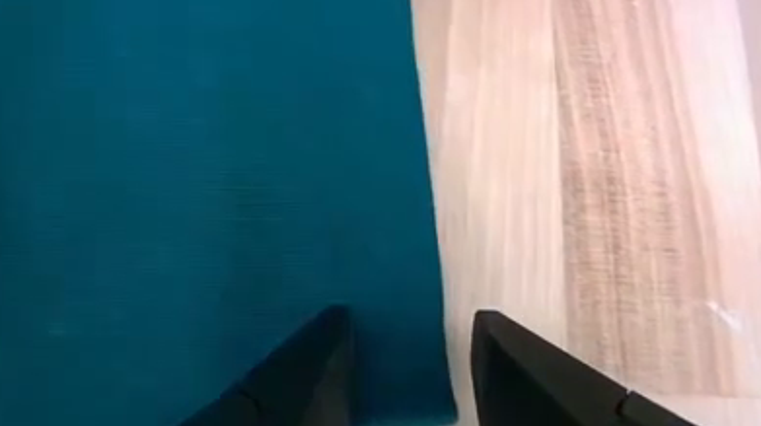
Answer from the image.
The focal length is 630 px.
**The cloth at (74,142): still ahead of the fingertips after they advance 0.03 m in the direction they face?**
no

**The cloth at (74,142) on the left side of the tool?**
yes

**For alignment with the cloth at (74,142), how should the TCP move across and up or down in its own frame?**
left 0.061 m and up 0.030 m

